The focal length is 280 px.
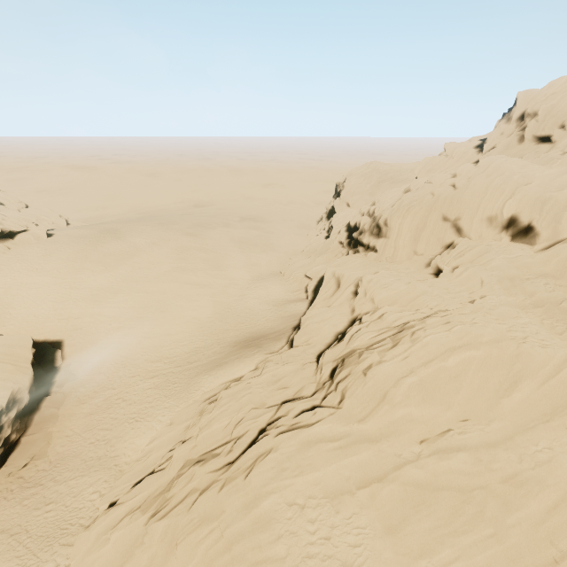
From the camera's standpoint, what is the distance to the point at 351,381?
46.2 ft

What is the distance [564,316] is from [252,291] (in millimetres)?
31133

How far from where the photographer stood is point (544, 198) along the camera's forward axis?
71.4 ft

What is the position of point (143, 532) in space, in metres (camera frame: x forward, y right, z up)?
(13.41, -6.60, -11.79)

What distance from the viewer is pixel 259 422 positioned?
15.7m

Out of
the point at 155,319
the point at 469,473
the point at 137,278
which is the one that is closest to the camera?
the point at 469,473

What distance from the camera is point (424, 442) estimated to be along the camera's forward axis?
12.6m

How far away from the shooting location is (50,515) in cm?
1788

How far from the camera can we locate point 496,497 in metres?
11.7

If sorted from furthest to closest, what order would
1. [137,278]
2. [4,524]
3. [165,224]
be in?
1. [165,224]
2. [137,278]
3. [4,524]

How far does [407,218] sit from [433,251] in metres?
4.23

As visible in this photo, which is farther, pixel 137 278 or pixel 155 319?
pixel 137 278

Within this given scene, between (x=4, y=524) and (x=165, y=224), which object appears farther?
(x=165, y=224)

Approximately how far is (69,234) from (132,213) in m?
38.0

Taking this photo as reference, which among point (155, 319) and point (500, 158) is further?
point (155, 319)

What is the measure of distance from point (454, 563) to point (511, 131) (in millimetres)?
39864

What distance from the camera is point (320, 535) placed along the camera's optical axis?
1034 centimetres

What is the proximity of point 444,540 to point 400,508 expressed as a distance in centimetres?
172

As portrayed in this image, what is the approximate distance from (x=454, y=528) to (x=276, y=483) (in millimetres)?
7110

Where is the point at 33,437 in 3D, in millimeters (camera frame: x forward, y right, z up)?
(22016, -19436, -11937)

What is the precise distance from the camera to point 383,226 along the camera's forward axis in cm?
3062

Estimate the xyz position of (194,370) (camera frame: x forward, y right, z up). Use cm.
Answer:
(2731, -858, -841)

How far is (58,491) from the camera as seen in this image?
19094 mm
